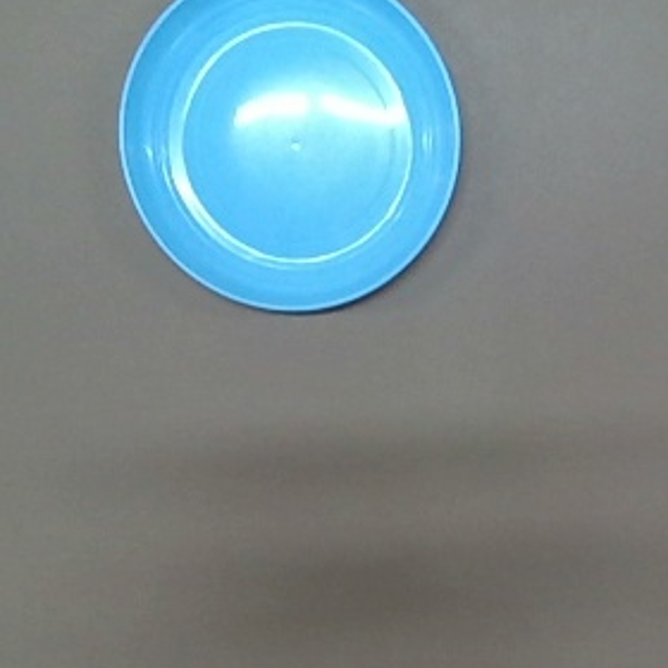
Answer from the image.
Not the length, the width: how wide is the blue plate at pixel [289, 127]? 19.7 cm
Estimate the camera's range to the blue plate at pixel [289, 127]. 55.2 cm
